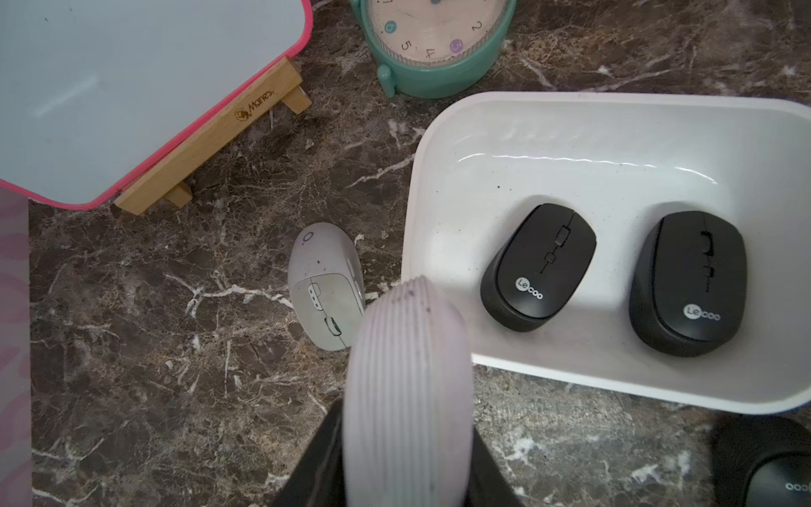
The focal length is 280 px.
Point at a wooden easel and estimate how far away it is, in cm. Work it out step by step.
Location: (159, 183)
Edges: (131, 212), (301, 78)
Span in the image = √((301 - 131)² + (212 - 78)²) = 216 px
Actual span ≈ 18.8 cm
Distance = focal length · actual span / span in the image = 280 · 18.8 / 216 = 24.4 cm
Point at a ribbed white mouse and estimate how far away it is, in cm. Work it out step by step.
Location: (325, 275)
Edges: (289, 291), (363, 282)
Span in the image = √((363 - 289)² + (291 - 282)²) = 75 px
Actual span ≈ 6.2 cm
Distance = focal length · actual span / span in the image = 280 · 6.2 / 75 = 23.1 cm
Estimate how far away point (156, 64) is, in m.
0.198
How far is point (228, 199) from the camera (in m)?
0.291
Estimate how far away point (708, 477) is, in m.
0.212
